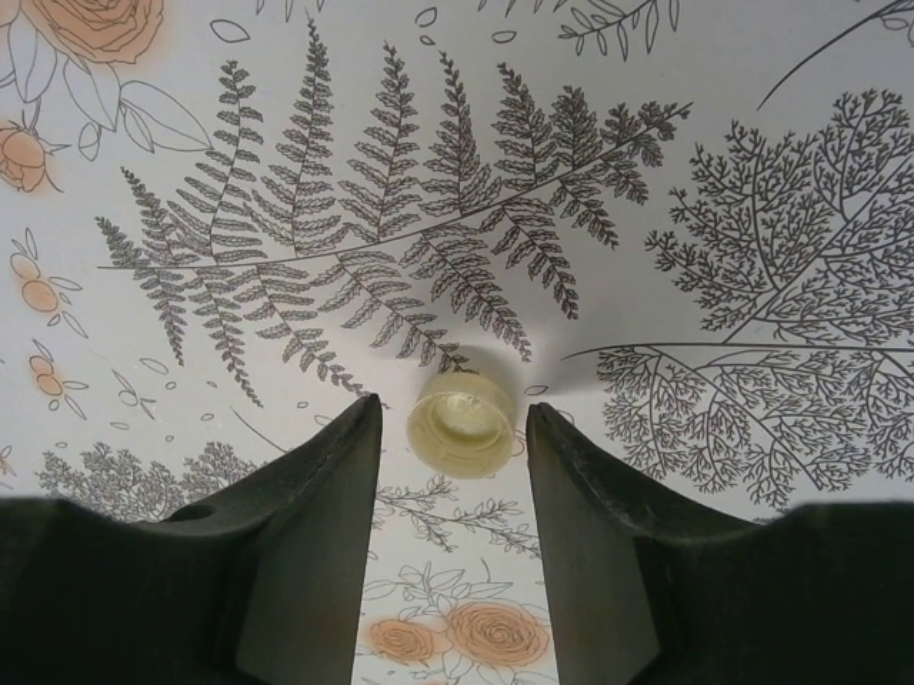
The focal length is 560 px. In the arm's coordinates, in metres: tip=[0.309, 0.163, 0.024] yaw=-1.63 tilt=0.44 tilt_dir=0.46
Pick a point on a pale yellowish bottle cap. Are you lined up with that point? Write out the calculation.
Pale yellowish bottle cap: at (461, 420)
Where the gripper would land: (459, 397)
Offset right in the picture ≈ 0.001 m
Offset up in the picture ≈ -0.010 m
Picture right, in the arm's axes = (cos(yaw), sin(yaw)) = (cos(-1.63), sin(-1.63)) = (-0.059, -0.998)
Picture up, in the arm's axes = (-sin(yaw), cos(yaw)) = (0.998, -0.059)
Move = offset right × picture right + offset up × picture up = 0.001 × (-0.059, -0.998) + (-0.010) × (0.998, -0.059) = (-0.010, 0.000) m
Target = tip + move = (0.309, 0.163) + (-0.010, 0.000) = (0.299, 0.163) m
Length of the move = √((-0.010)² + 0.000²) = 0.010 m
Lined up (within 0.02 m)? 0.010 < 0.02, so yes
